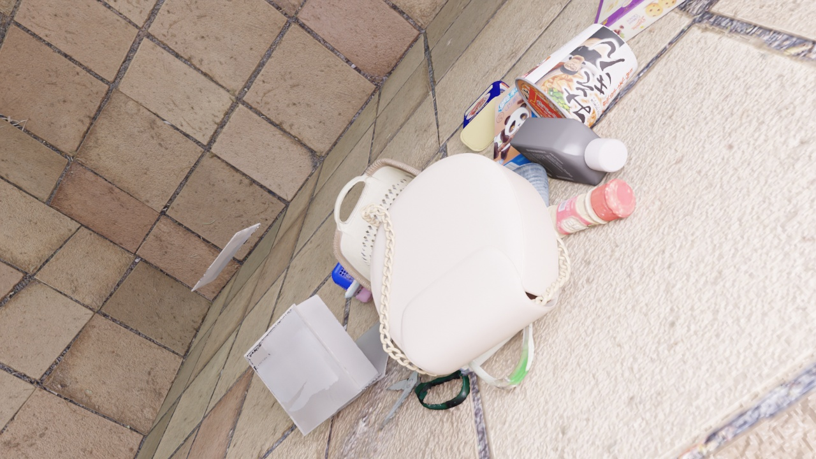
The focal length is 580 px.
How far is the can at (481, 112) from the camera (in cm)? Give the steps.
Opposite edges: (495, 81), (474, 151)
Actual size: about 13.9 cm
Apparent size = sqrt((495 - 474)^2 + (151 - 81)^2) = 73 px
Depth = focal length * actual size / apparent size = 580 * 13.9 / 73 = 110.4 cm
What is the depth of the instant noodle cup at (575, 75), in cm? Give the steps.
Opposite edges: (537, 115), (630, 48)
Actual size: about 15.5 cm
Apparent size = sqrt((630 - 537)^2 + (115 - 48)^2) = 115 px
Depth = focal length * actual size / apparent size = 580 * 15.5 / 115 = 78.2 cm
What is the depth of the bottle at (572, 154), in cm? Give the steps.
Opposite edges: (524, 123), (620, 169)
Actual size: about 13.0 cm
Apparent size = sqrt((620 - 524)^2 + (169 - 123)^2) = 106 px
Depth = focal length * actual size / apparent size = 580 * 13.0 / 106 = 71.1 cm
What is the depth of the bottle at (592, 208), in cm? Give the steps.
Opposite edges: (551, 219), (634, 193)
Actual size: about 9.6 cm
Apparent size = sqrt((634 - 551)^2 + (219 - 193)^2) = 87 px
Depth = focal length * actual size / apparent size = 580 * 9.6 / 87 = 64.0 cm
